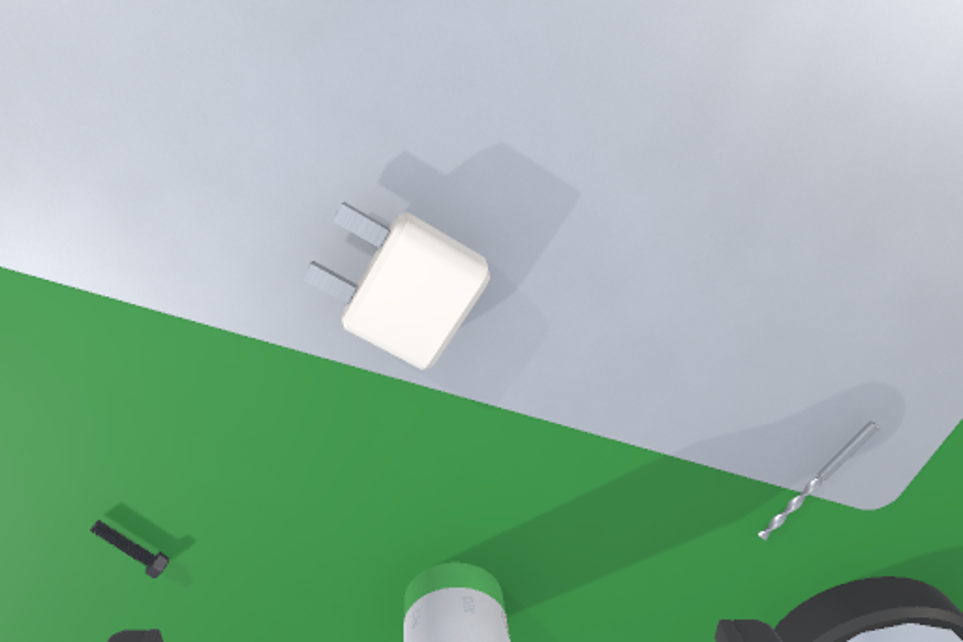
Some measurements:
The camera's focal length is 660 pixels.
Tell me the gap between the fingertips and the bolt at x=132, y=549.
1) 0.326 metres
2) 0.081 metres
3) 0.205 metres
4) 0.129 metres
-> 3
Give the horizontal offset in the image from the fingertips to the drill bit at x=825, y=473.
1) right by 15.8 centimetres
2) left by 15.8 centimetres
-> 1
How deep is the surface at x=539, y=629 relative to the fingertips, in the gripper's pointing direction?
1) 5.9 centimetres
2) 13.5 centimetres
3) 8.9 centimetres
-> 2
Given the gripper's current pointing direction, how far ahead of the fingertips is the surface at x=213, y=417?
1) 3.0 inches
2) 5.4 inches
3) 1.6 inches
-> 2
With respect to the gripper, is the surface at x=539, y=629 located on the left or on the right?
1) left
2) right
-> 2
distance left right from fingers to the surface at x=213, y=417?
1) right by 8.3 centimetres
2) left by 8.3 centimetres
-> 2
